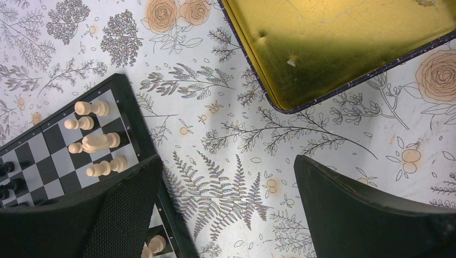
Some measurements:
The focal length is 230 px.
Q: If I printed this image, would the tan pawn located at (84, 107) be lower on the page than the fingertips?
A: no
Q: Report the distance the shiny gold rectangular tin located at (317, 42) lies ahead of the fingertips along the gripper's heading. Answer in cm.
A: 10.3
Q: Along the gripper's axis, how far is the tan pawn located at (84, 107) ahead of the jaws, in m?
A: 0.085
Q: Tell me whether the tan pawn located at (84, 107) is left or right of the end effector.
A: left
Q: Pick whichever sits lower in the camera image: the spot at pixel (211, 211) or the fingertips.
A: the spot at pixel (211, 211)
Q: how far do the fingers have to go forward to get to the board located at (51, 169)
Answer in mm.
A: 72
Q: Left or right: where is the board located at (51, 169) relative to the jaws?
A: left
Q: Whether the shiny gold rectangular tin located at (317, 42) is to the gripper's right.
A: yes
